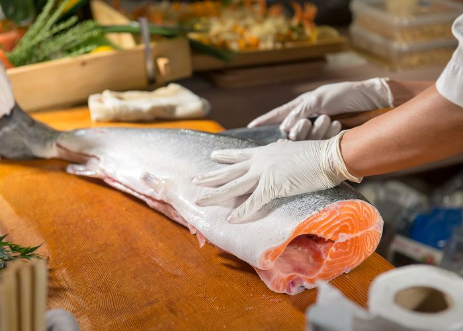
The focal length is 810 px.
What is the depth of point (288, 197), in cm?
106.3
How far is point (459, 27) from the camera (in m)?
0.961
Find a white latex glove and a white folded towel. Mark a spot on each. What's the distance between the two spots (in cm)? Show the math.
White latex glove: pixel (274, 173), depth ~ 105.7 cm
White folded towel: pixel (147, 104), depth ~ 139.5 cm
Offset in the image plane ~ 23.0 cm
Depth offset = 139.5 - 105.7 = 33.8 cm
Distance = sqrt(offset in the image plane**2 + depth offset**2) = sqrt(23.0**2 + 33.8**2) = 40.9 cm
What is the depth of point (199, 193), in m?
1.114
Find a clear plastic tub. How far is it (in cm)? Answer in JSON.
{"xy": [403, 49], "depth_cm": 169.9}
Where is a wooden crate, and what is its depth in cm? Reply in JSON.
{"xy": [96, 74], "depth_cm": 147.7}
